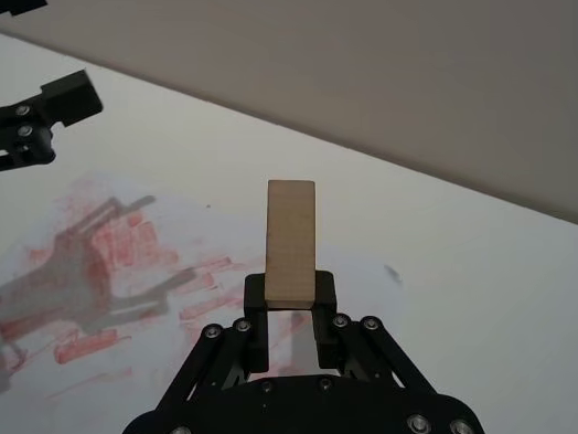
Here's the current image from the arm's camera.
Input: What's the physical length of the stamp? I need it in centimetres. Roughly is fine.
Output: It's about 5 centimeters long.
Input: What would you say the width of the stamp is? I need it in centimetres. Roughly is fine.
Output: Best guess: 2 centimeters.
